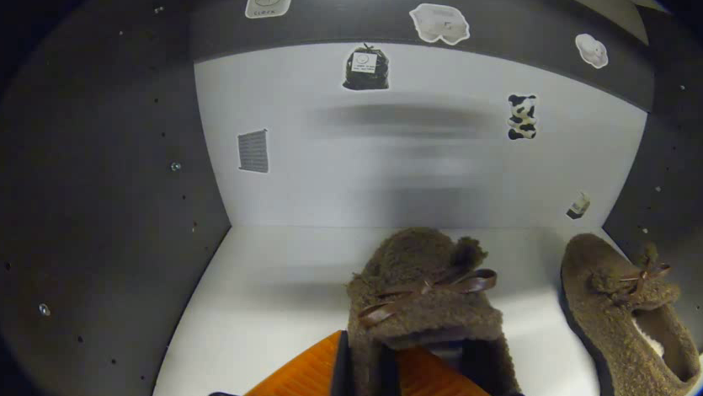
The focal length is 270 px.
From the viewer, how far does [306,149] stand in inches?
10.05

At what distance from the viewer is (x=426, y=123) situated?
233 mm

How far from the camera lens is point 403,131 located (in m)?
0.240

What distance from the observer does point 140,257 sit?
0.147 m

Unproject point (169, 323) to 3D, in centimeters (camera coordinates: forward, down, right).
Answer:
(16.2, 11.2, -15.4)

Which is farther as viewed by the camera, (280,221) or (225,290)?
(280,221)

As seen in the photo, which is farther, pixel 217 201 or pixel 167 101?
pixel 217 201

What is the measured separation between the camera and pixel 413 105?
0.225 m

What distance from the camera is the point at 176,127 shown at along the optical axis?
0.634 ft

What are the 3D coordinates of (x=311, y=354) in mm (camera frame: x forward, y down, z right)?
(108, 84, -20)

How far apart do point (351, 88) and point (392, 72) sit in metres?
0.039

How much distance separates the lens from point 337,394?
0.074 m

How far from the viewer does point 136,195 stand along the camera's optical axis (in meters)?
0.148

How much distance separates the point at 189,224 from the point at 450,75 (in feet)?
0.906

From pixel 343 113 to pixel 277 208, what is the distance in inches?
5.45

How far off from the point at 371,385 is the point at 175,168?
227mm

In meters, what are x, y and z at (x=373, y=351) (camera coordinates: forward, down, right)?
(0.102, 0.078, 0.009)

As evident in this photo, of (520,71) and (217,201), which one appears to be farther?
(217,201)

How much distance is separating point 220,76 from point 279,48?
2.54 inches

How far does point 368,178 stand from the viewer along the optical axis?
269mm

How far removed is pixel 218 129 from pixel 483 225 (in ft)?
1.037
